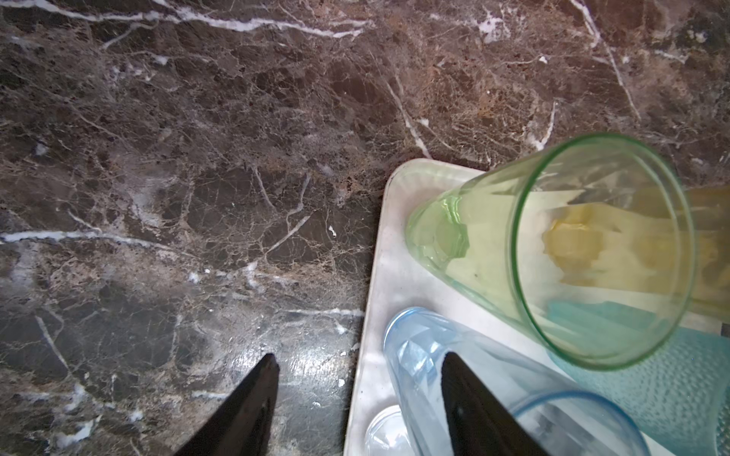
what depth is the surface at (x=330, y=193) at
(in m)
Roughly 0.223m.
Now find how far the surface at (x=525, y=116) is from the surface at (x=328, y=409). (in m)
0.314m
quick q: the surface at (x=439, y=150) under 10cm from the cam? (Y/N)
N.
